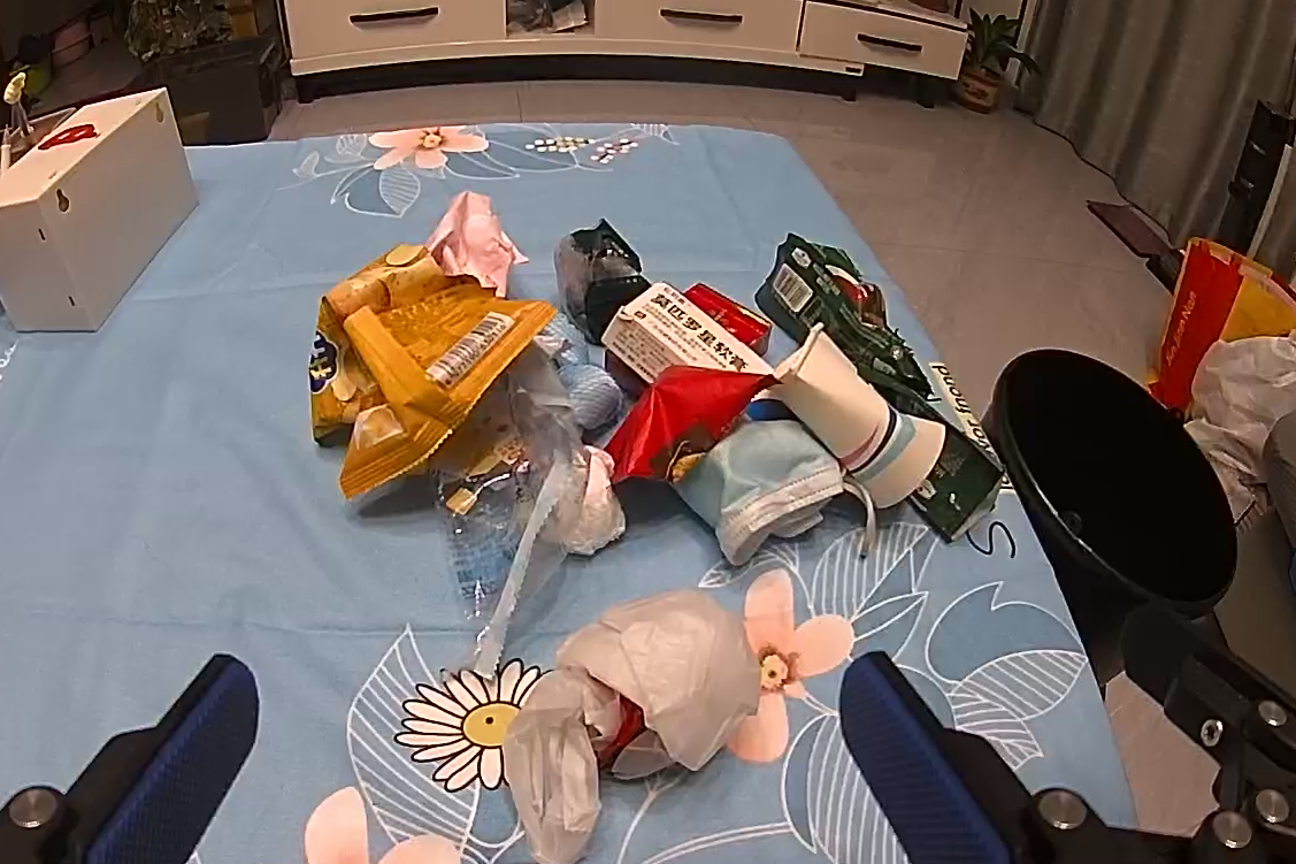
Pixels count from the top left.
Which is further into the scene, the white box or the blue floral cloth?

I'd go with the white box.

Which is further into the scene, the blue face mask or the black bucket?

I'd go with the black bucket.

Which is further into the scene, the paper cup or the crumpled white plastic bag at <657, 689>?

I'd go with the paper cup.

Which is further into the scene, the red wrapper or the green packet?

I'd go with the green packet.

open gripper how much for the red wrapper?

Probably around 0.037 metres.

Give me the direct distance from the blue face mask at <760, 482> to the yellow snack bag at <415, 367>.

About 0.157 metres apart.

